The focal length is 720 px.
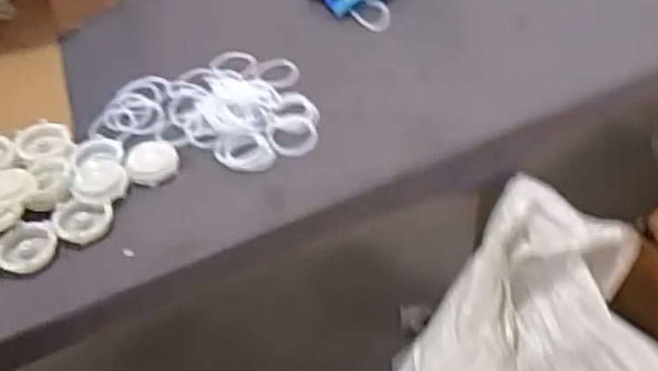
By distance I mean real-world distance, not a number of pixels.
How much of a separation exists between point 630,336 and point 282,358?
80.1cm

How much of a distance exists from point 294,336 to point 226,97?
75.1 centimetres

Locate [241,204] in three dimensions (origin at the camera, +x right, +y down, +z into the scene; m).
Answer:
(-0.096, 0.020, 0.812)

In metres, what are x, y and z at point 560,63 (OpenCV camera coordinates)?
(0.370, -0.194, 1.116)

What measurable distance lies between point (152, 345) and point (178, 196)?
735mm

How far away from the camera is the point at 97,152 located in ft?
2.835

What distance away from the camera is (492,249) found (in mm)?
849

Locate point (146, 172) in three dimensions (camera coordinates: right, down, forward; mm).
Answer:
(-206, -16, 831)

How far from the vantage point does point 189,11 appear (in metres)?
1.408

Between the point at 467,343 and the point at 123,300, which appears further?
the point at 467,343

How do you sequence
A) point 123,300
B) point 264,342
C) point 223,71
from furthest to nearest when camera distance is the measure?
point 264,342 > point 223,71 > point 123,300

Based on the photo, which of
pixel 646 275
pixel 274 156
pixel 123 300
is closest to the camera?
pixel 123 300

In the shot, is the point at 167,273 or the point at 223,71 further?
the point at 223,71

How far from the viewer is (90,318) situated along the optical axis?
736 mm

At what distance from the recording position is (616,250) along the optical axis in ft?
2.983

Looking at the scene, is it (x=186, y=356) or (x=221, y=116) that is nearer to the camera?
(x=221, y=116)

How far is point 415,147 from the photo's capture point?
868 mm

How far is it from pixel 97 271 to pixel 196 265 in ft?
0.325

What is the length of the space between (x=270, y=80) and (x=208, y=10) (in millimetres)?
506

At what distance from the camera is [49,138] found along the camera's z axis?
861 mm

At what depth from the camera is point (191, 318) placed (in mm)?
1505

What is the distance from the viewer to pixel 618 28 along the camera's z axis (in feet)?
3.544

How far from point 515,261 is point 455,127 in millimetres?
179
